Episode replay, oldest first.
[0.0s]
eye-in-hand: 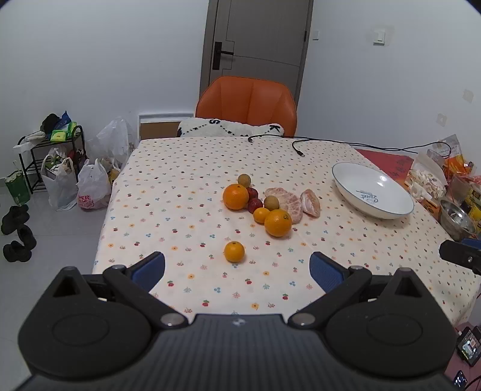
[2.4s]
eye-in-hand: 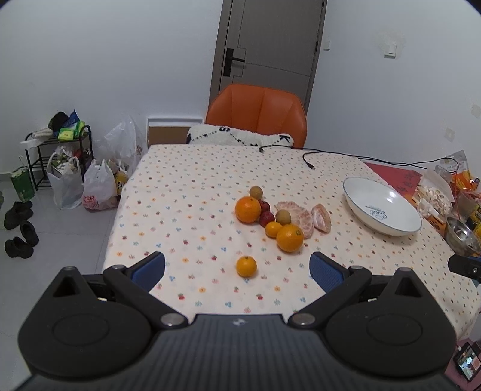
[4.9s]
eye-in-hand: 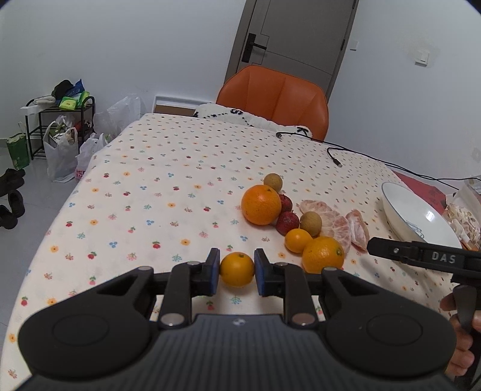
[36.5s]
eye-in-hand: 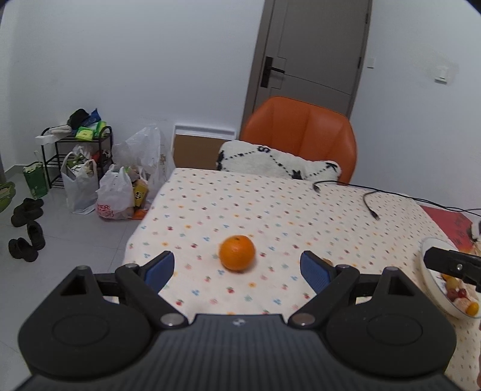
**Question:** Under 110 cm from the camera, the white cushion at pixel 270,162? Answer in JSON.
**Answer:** {"result": true}

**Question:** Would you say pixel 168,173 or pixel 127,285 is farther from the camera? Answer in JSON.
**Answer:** {"result": "pixel 168,173"}

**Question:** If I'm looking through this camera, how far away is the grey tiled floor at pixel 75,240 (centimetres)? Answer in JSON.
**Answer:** {"result_cm": 110.3}

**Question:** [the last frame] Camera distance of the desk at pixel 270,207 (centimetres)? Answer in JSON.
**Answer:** {"result_cm": 39.0}

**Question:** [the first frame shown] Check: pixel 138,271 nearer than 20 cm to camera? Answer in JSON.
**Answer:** {"result": true}

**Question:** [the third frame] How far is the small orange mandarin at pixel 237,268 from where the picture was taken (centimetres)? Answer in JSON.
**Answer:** {"result_cm": 13.6}

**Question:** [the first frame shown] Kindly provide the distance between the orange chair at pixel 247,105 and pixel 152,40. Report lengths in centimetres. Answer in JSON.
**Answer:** {"result_cm": 102.8}

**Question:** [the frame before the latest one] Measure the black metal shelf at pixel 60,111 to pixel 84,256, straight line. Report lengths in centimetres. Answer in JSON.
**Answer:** {"result_cm": 169.1}

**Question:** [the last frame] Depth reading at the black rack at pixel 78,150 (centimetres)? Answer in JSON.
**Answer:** {"result_cm": 128.8}

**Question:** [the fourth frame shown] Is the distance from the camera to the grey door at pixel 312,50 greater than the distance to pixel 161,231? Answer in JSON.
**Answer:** {"result": true}

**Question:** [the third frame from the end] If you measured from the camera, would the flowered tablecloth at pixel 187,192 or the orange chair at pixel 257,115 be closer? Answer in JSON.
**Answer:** {"result": "flowered tablecloth"}

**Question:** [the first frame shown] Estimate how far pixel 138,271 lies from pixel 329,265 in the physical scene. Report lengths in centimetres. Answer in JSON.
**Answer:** {"result_cm": 10.3}

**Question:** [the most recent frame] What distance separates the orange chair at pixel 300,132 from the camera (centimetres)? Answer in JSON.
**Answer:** {"result_cm": 89.2}

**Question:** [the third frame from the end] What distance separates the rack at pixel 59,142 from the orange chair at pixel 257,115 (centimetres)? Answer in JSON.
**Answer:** {"result_cm": 149.9}

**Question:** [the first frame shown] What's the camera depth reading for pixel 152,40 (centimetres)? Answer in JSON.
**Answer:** {"result_cm": 126.0}

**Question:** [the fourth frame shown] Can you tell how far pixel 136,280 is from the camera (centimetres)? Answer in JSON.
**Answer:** {"result_cm": 8.2}

